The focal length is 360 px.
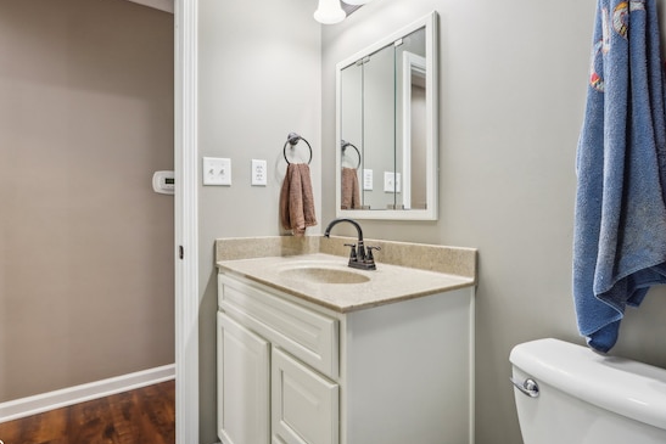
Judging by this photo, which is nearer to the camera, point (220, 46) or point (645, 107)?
point (645, 107)

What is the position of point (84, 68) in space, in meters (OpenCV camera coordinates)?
(-1.40, -0.87, 2.04)

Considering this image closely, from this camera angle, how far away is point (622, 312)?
28.4 inches

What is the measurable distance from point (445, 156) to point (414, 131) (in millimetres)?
180

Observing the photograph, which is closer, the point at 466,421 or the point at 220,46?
the point at 466,421

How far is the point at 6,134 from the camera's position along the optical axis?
6.09 feet

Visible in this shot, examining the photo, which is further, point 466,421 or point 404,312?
point 466,421

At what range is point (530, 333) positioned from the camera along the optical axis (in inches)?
39.4

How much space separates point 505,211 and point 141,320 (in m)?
2.17

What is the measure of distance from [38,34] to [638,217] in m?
2.67

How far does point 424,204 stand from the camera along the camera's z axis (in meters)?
1.30

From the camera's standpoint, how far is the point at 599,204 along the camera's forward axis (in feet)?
2.45

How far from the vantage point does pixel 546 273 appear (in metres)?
0.96

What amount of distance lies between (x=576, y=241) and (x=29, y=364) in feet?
8.27

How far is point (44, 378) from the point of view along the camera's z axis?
6.49ft

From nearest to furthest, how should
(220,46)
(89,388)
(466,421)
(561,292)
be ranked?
(561,292), (466,421), (220,46), (89,388)

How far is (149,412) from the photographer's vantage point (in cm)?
195

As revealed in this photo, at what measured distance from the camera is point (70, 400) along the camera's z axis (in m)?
2.03

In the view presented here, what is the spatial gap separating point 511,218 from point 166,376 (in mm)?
2275

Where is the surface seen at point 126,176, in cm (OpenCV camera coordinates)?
(-123, -27, 217)

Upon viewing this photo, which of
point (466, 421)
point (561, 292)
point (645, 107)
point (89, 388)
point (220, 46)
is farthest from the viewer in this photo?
point (89, 388)

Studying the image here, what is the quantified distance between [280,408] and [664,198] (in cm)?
108

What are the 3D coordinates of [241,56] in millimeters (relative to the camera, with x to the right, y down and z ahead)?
(-412, -753, 1620)
